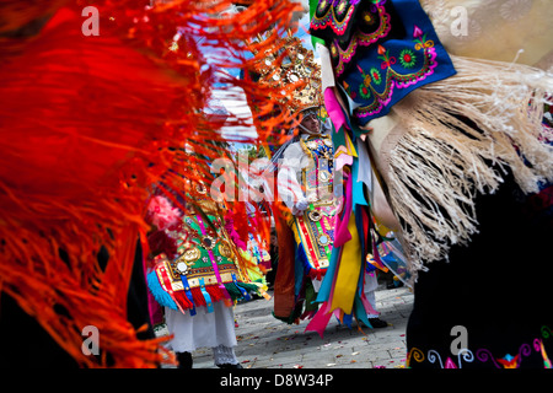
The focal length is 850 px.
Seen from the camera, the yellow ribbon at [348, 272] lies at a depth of 11.4 feet.
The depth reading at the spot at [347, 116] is 10.8 feet.
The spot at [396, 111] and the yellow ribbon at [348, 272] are 2.4 feet apart.
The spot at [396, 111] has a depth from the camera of 10.1 feet.
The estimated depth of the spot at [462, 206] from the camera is 9.7 feet.
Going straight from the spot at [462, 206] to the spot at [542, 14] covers 2.3 feet.
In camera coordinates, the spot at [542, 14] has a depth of 9.5 feet.
